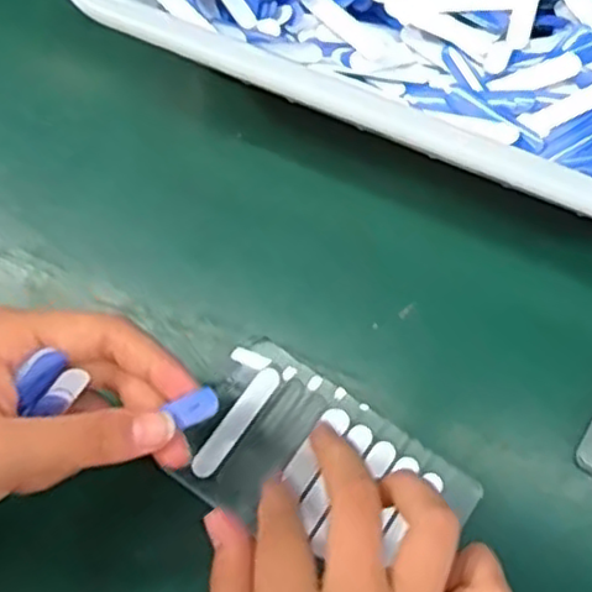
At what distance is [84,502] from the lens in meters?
0.373

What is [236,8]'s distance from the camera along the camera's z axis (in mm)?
363

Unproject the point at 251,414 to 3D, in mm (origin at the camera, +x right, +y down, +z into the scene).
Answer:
(-15, 49, 349)

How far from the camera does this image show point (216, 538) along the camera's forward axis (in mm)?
307

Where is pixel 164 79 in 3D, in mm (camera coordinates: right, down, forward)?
(-63, -112, 407)

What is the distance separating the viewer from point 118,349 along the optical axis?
30.2 centimetres

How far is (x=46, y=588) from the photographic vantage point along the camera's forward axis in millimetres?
361

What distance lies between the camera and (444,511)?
0.269m

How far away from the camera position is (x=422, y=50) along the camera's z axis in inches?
13.76

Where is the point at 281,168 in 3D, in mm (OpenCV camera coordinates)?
(-5, -65, 393)

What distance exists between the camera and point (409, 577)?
0.264 m

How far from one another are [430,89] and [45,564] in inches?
10.34

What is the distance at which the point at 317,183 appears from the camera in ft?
1.273
